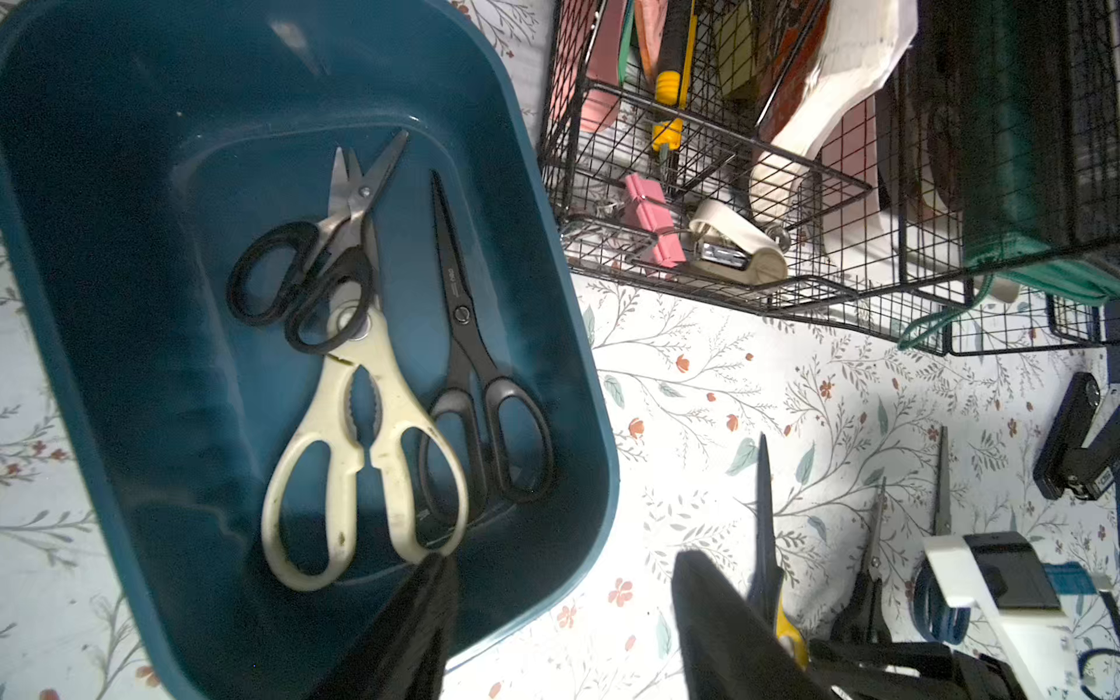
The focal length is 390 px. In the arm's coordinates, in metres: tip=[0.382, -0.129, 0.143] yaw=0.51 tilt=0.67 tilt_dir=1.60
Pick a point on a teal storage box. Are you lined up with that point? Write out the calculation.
Teal storage box: pixel (122, 315)
Spot straight below the gripper: (481, 479)
Offset right in the picture ≈ -0.133 m
Offset up in the picture ≈ 0.066 m
Picture right, in the arm's axes = (cos(yaw), sin(yaw)) = (cos(0.51), sin(0.51)) = (0.873, 0.488)
Picture up, in the arm's axes = (-sin(yaw), cos(yaw)) = (-0.488, 0.873)
Move = offset right × picture right + offset up × picture up = -0.133 × (0.873, 0.488) + 0.066 × (-0.488, 0.873) = (-0.148, -0.007) m
New position = tip + move = (0.382, -0.129) + (-0.148, -0.007) = (0.234, -0.136) m
Distance to move = √((-0.148)² + (-0.007)²) = 0.148 m
Lined up (within 0.02 m)? 0.148 ≥ 0.02, so no
